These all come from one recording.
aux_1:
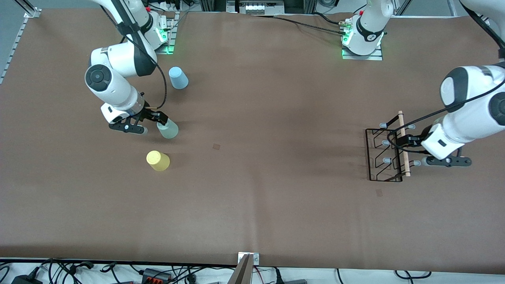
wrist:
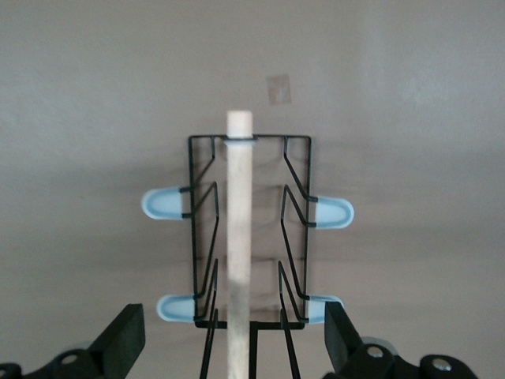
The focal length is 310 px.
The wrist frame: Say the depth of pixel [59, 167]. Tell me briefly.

Its depth is about 34.4 cm.

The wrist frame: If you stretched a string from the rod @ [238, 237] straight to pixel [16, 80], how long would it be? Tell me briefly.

They're about 32.7 cm apart.

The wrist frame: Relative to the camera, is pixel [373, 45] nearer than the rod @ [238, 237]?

nope

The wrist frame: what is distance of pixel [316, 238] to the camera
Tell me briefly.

Looks like 35.4 cm.

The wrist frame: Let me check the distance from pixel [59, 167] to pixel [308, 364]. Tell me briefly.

It's about 38.2 cm.

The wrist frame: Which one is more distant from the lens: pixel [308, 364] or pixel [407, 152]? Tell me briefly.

Pixel [308, 364].

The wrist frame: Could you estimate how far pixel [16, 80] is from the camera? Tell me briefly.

Looks like 32.7 cm.

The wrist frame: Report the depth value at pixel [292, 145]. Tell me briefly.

Around 33.4 cm.

